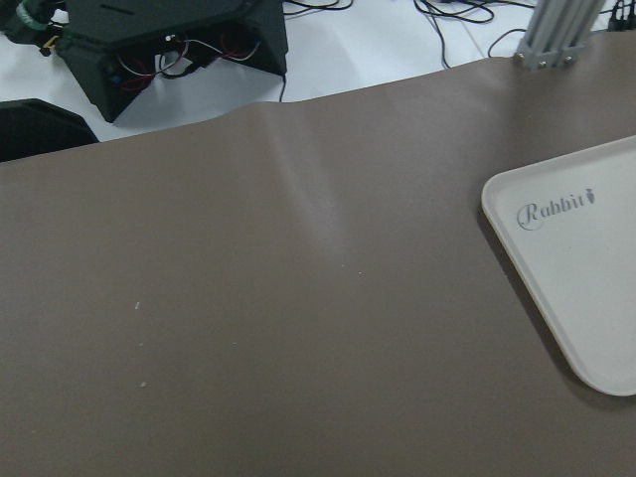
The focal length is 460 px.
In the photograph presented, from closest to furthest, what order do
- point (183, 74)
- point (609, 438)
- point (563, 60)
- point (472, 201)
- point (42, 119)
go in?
point (609, 438)
point (472, 201)
point (42, 119)
point (563, 60)
point (183, 74)

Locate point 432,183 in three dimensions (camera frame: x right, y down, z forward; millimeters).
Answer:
(116, -59, 471)

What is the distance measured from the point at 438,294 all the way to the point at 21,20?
0.66 m

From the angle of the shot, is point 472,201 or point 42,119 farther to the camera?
point 42,119

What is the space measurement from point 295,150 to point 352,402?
26.2cm

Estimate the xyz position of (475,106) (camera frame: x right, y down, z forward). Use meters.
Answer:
(0.175, -0.151, 0.517)

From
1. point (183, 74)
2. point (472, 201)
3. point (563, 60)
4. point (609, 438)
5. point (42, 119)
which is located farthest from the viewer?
point (183, 74)

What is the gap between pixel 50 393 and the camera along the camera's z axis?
38.6 centimetres

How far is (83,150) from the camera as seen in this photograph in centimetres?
50.2

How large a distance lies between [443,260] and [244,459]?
0.24 meters

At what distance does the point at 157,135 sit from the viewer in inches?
20.06

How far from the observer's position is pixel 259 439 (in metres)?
0.36

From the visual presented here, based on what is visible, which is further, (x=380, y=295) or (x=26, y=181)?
(x=26, y=181)

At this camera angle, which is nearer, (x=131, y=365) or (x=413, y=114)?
(x=131, y=365)

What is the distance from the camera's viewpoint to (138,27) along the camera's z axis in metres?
0.56

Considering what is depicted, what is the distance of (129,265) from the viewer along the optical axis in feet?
1.44

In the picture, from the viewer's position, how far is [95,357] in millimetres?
399

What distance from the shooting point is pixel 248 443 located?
36.4cm

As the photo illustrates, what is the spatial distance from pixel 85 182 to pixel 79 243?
7.3 centimetres

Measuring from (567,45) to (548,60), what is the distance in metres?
0.02

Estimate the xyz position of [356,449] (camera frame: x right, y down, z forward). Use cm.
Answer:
(2.9, 16.2, 36.0)

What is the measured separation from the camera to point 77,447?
1.200 feet

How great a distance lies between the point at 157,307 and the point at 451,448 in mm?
275
